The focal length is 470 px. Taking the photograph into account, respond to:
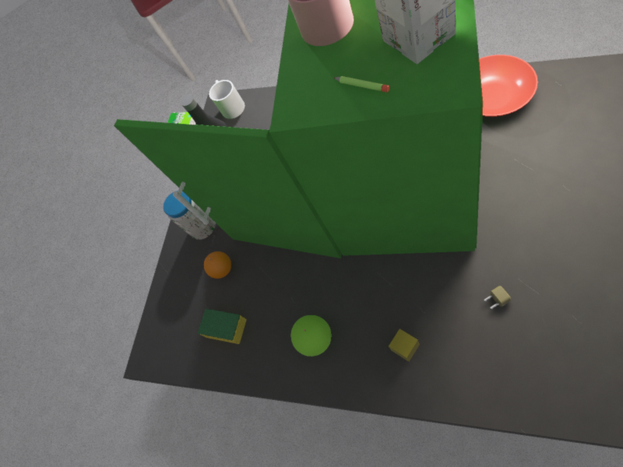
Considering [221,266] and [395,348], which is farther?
[221,266]

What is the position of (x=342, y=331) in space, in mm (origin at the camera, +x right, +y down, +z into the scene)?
(65, 209, 990)

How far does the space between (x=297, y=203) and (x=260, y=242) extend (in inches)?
12.04

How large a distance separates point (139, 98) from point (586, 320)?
2.503m

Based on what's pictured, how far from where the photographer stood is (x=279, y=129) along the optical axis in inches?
26.10

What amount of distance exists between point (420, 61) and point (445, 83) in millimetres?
55

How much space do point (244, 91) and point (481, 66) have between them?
0.665 meters

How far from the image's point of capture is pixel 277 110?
0.680m

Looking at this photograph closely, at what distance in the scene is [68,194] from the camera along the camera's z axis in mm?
2480

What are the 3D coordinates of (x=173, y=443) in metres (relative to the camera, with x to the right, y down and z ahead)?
(-0.515, 0.782, 1.738)

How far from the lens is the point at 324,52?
0.703 meters

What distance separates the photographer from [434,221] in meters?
0.874

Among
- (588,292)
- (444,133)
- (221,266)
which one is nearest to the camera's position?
(444,133)

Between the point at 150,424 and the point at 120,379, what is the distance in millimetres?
247

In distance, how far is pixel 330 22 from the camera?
675 mm

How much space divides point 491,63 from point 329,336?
76.5 cm

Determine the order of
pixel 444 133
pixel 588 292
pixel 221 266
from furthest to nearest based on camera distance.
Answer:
pixel 221 266
pixel 588 292
pixel 444 133

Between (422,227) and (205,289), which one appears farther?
(205,289)

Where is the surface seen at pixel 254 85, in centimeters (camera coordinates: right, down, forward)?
(-29.8, -77.2, 242.7)

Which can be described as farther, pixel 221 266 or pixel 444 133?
pixel 221 266

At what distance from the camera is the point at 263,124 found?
4.295 ft

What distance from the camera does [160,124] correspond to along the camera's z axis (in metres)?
0.741

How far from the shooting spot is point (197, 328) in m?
1.094
